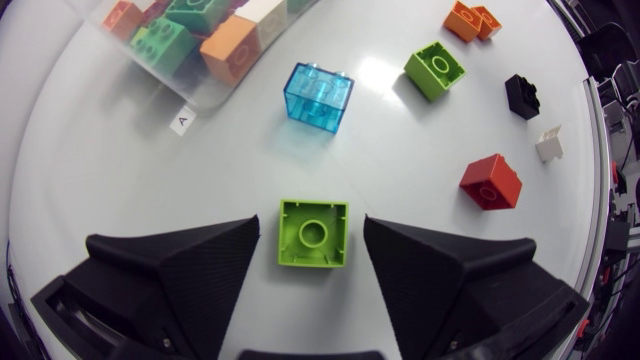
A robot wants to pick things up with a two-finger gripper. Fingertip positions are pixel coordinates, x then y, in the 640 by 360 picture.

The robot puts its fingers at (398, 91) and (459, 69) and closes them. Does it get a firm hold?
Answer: Yes

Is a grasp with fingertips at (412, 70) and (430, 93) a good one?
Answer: No

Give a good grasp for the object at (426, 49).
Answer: [[402, 49], [457, 105]]

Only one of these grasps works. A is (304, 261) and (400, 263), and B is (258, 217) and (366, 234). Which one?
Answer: B

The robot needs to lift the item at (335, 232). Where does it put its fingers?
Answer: [[261, 228], [363, 232]]

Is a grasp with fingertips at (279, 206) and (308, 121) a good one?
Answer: No

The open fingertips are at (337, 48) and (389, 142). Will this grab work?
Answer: No

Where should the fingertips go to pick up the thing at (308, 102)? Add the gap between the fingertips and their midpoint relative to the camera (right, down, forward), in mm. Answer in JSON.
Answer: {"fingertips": [[301, 57], [334, 166]], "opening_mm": 74, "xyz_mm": [4, -33, 128]}

